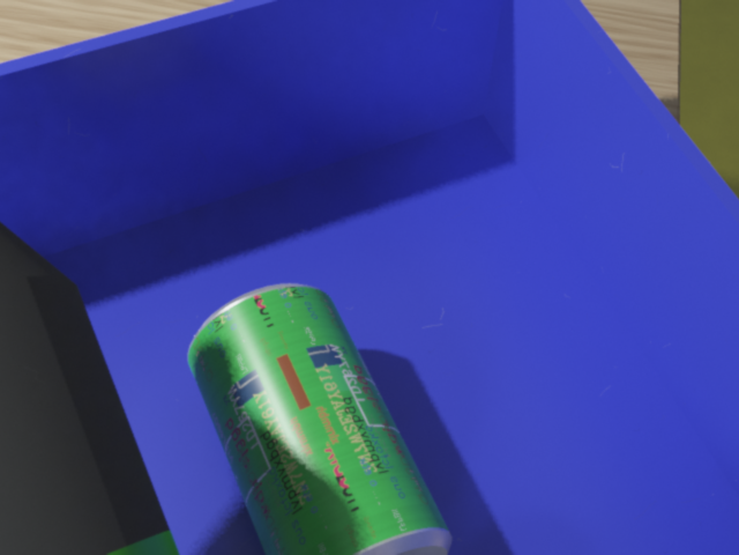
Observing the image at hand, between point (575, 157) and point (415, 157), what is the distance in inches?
3.79

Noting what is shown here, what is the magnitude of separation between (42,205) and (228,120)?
3.61 inches

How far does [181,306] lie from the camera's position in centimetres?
49.2

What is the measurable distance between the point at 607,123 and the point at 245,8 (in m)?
0.160

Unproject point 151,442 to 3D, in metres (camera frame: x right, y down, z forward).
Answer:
(-0.094, 0.071, 0.454)

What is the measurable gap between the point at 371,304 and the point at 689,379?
0.149 meters

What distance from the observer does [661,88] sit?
58.6cm

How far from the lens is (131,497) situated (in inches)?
11.16

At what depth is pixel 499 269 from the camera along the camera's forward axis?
508mm

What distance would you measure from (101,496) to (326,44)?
0.260 metres

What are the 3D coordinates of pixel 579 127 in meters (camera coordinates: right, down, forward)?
(0.095, -0.068, 0.469)

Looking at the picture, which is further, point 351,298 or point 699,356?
point 351,298

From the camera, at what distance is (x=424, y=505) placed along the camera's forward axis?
38.2cm

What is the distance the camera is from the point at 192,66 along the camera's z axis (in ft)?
1.472

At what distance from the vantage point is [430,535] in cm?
37.5

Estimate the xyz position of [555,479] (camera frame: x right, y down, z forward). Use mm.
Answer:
(80, 87, 448)

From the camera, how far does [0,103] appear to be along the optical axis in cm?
42.2

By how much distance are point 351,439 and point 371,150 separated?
205 millimetres

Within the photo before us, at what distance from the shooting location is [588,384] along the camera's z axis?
0.474 m
